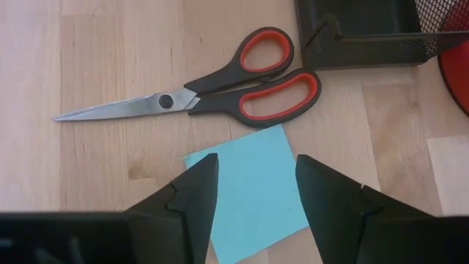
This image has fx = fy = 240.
How far in front of the end effector tip, along its axis, is the scissors located at <194, 99> (centimetres)? Digits only.
7.8

How should I move, left or right, to get my gripper in line with the scissors located at <194, 99>?
left

To reach the black organizer located at <359, 37>, how far do I go left or right, up or down, forward or back (centimetres)?
6.9 right, 5.9 up, 6.5 forward

Along the gripper frame's vertical axis, how far is the scissors located at <194, 99> from where the gripper points (centimetres)?
1.6 up

